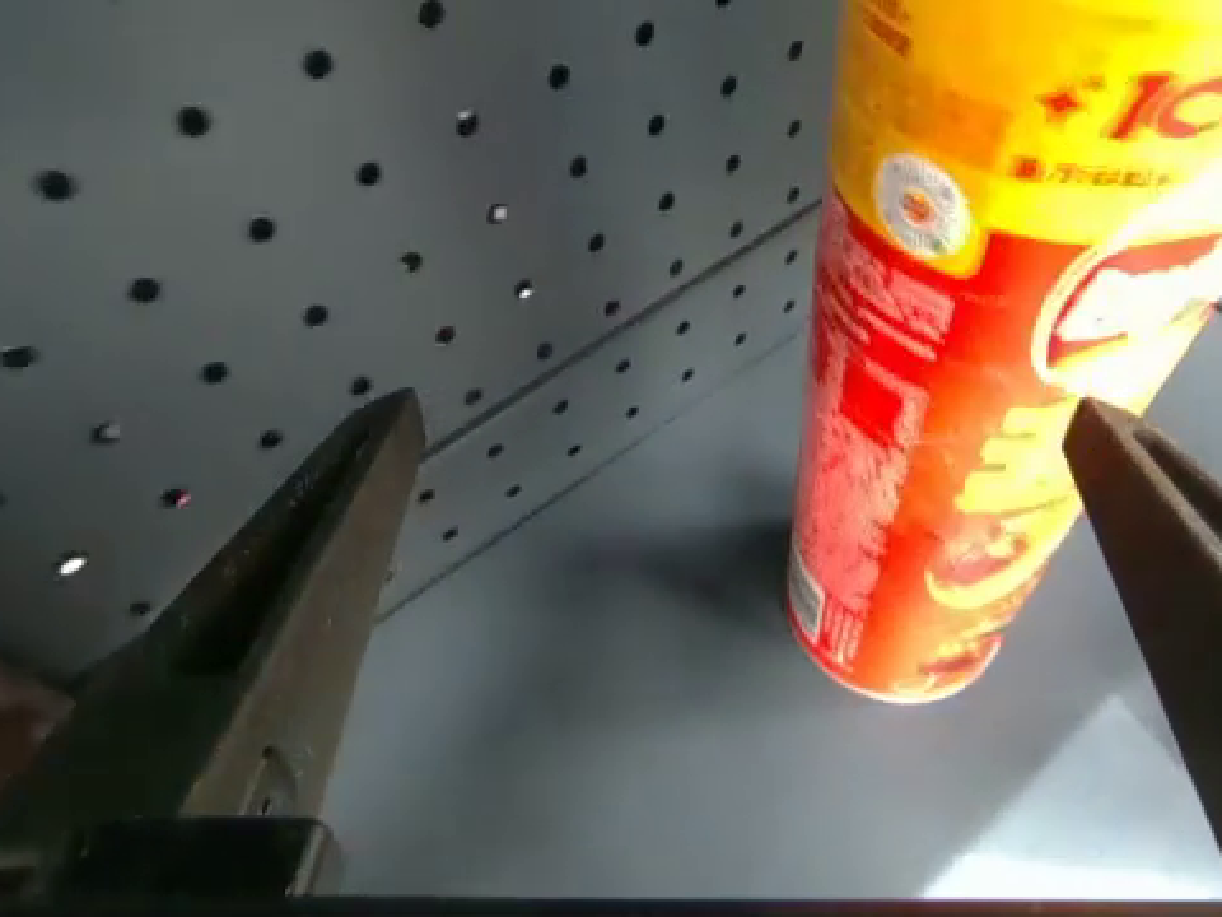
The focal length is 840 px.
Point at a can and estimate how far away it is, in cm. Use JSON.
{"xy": [1078, 138], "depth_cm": 9.8}
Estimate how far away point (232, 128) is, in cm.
15.1
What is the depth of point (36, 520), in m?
0.173
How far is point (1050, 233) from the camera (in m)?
0.109
